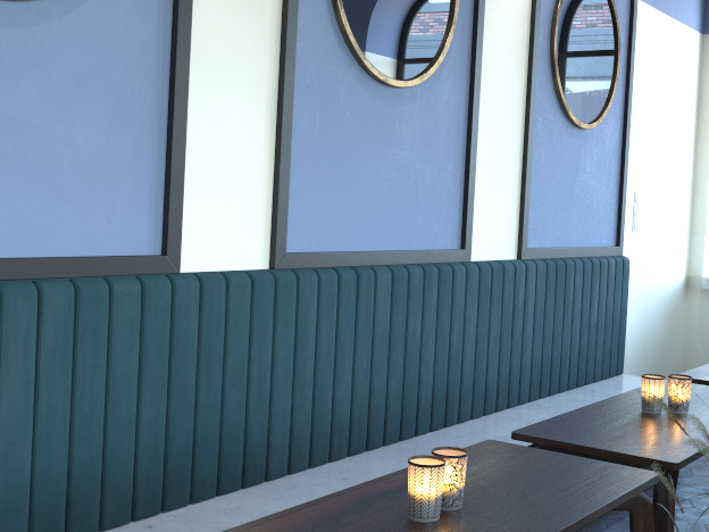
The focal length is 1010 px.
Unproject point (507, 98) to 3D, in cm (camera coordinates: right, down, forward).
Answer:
(71, -78, 465)

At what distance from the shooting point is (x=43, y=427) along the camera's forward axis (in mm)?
2675

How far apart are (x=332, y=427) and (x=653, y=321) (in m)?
3.45

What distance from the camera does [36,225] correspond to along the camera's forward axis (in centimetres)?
270

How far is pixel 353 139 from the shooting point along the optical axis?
3739 mm

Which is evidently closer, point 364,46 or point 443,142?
point 364,46

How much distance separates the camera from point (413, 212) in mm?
4092

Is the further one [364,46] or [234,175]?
[364,46]

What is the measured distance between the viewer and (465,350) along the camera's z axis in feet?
14.3

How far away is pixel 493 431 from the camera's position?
426 cm

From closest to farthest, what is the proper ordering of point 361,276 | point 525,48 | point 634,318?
1. point 361,276
2. point 525,48
3. point 634,318

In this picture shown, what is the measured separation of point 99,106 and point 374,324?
55.8 inches

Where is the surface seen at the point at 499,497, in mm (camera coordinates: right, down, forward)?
(324, 516, 2249)

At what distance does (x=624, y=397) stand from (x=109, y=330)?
1.78 meters

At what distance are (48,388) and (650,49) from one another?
4.57m

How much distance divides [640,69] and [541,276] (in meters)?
1.81

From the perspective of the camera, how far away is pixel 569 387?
527 cm

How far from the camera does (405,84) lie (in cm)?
393

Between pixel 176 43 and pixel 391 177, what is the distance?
121 cm

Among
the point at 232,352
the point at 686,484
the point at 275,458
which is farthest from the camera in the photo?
the point at 686,484

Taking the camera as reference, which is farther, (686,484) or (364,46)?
(686,484)

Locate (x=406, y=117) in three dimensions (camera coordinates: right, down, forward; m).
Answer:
(0.21, -0.59, 4.00)

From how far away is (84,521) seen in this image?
2806 mm
